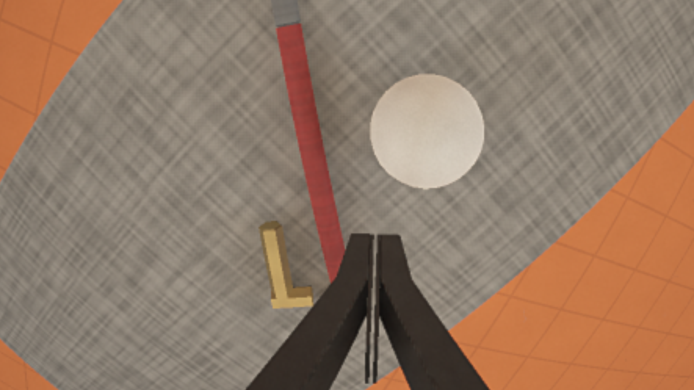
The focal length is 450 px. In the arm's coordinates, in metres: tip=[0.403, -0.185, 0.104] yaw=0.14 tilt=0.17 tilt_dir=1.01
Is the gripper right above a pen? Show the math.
Pen: pixel (307, 124)
Where the gripper would land: (357, 156)
Gap right in the picture ≈ -0.019 m
Gap up in the picture ≈ 0.015 m
Picture right, in the arm's axes = (cos(yaw), sin(yaw)) = (cos(0.14), sin(0.14)) = (0.990, 0.140)
Picture up, in the arm's axes = (-sin(yaw), cos(yaw)) = (-0.140, 0.990)
Move = gap right × picture right + gap up × picture up = -0.019 × (0.990, 0.140) + 0.015 × (-0.140, 0.990) = (-0.021, 0.012) m
Goal = tip + move = (0.403, -0.185) + (-0.021, 0.012) = (0.382, -0.173) m
Distance to move = √((-0.021)² + 0.012²) = 0.024 m
Lined up (within 0.02 m)? 0.024 ≥ 0.02, so no
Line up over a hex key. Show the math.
Hex key: pixel (281, 270)
Where the gripper would land: (357, 156)
Gap right in the picture ≈ -0.031 m
Gap up in the picture ≈ -0.047 m
Picture right, in the arm's axes = (cos(yaw), sin(yaw)) = (cos(0.14), sin(0.14)) = (0.990, 0.140)
Picture up, in the arm's axes = (-sin(yaw), cos(yaw)) = (-0.140, 0.990)
Move = gap right × picture right + gap up × picture up = -0.031 × (0.990, 0.140) + (-0.047) × (-0.140, 0.990) = (-0.024, -0.051) m
Goal = tip + move = (0.403, -0.185) + (-0.024, -0.051) = (0.379, -0.236) m
Distance to move = √((-0.024)² + (-0.051)²) = 0.056 m
Lined up already (within 0.02 m)? 0.056 ≥ 0.02, so no
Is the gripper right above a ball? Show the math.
Ball: pixel (426, 130)
Where the gripper would land: (357, 156)
Gap right in the picture ≈ 0.019 m
Gap up in the picture ≈ 0.021 m
Picture right, in the arm's axes = (cos(yaw), sin(yaw)) = (cos(0.14), sin(0.14)) = (0.990, 0.140)
Picture up, in the arm's axes = (-sin(yaw), cos(yaw)) = (-0.140, 0.990)
Move = gap right × picture right + gap up × picture up = 0.019 × (0.990, 0.140) + 0.021 × (-0.140, 0.990) = (0.016, 0.023) m
Goal = tip + move = (0.403, -0.185) + (0.016, 0.023) = (0.419, -0.162) m
Distance to move = √(0.016² + 0.023²) = 0.028 m
Lined up (within 0.02 m)? 0.028 ≥ 0.02, so no
